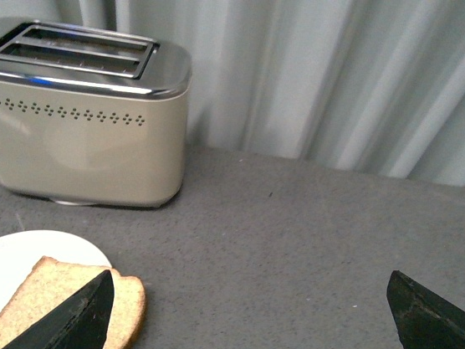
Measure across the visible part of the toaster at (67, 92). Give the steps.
True span ~ 22.3 cm
Opposite edges: (59, 200), (73, 25)
Span in the image = sqrt((73 - 59)**2 + (200 - 25)**2) = 176 px
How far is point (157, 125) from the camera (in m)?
0.36
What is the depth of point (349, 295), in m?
0.41
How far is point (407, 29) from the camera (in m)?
0.46
